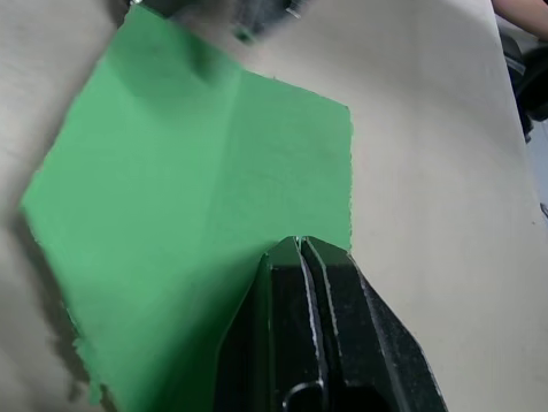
Relative to the camera, is the surface at (356, 334) nearer than the surface at (7, 166)? -> Yes.
If I'm looking through this camera, how far away is the surface at (395, 178)? Reply in plain English. -> 13 cm, roughly.
how much farther is the surface at (509, 382) compared to the surface at (17, 313)
Reply in plain English. -> Around 3 cm, I think.
Please compute the straight-line distance between the surface at (395, 178) and the surface at (484, 305). Reply in plain English. -> ~4 cm
Estimate how far the surface at (492, 62) lies from the surface at (7, 166) in the physical scene. Reply in plain English. -> ~20 cm
Tell me how far into the scene the surface at (484, 305) sits, measured from the camera. Reply in plain English. -> The camera is 12 cm from the surface at (484, 305).
Estimate the camera's range to the surface at (492, 62). Reply in plain English. -> Depth: 21 cm.
